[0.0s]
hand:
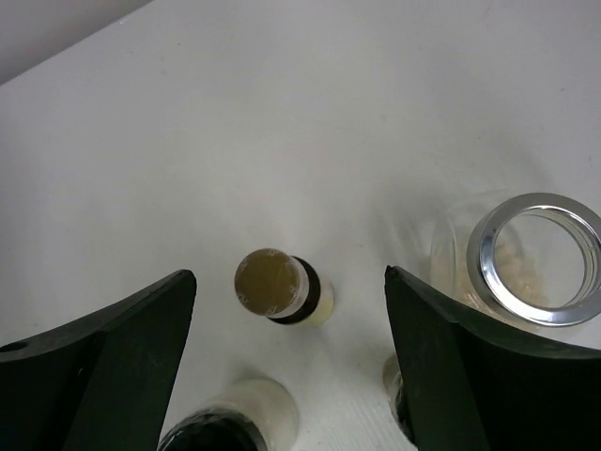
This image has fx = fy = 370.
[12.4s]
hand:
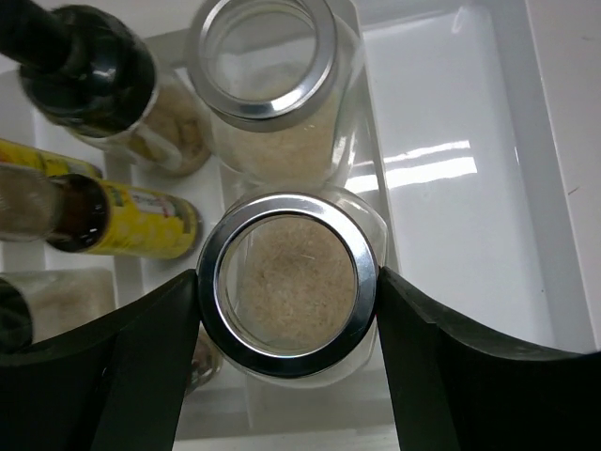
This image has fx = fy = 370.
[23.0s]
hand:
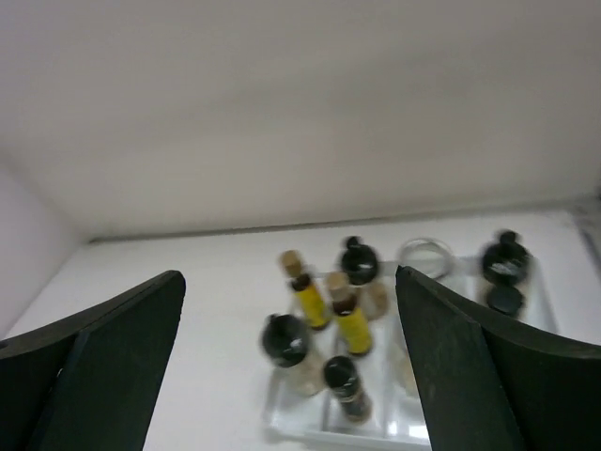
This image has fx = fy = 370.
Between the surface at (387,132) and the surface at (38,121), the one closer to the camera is the surface at (387,132).
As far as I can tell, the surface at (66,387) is 7.6 centimeters from the camera.
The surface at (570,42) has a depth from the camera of 46.4 centimeters.
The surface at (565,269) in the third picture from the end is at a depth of 27.4 centimeters.
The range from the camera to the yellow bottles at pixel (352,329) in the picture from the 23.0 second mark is 47.8 centimeters.
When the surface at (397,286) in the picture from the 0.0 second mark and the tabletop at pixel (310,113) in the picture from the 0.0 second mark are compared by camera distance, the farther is the tabletop at pixel (310,113) in the picture from the 0.0 second mark.
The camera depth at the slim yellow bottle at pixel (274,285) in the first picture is 14.8 centimeters.
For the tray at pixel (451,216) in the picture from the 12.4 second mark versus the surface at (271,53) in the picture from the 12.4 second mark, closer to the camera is the surface at (271,53) in the picture from the 12.4 second mark.
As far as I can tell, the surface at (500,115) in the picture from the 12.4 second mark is 25.0 centimeters from the camera.
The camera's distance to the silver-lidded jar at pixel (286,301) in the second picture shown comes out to 14.7 centimeters.
